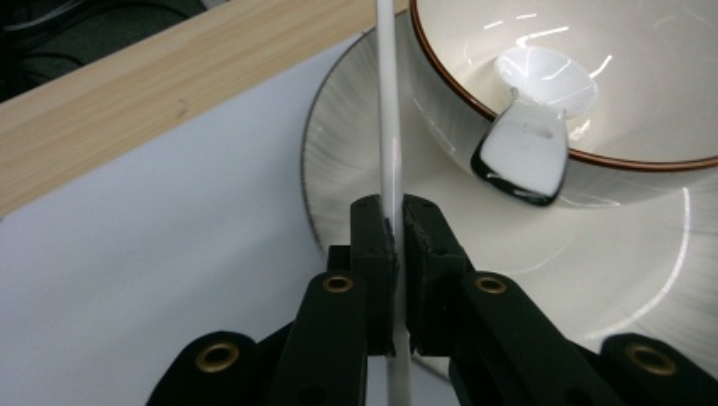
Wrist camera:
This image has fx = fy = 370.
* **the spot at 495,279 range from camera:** 0.074 meters
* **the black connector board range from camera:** no black connector board visible
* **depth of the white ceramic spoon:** 0.072 meters
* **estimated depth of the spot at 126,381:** 0.139 meters
